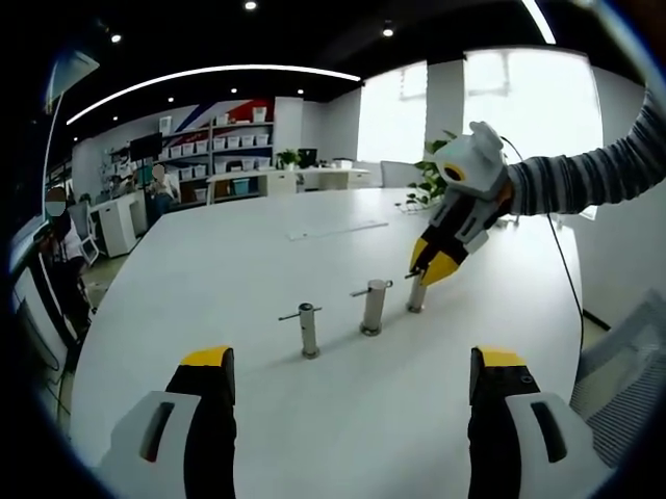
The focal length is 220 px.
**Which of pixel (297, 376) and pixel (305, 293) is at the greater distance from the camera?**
pixel (305, 293)

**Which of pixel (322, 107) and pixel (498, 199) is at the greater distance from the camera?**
pixel (322, 107)

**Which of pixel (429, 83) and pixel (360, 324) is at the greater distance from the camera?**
pixel (429, 83)

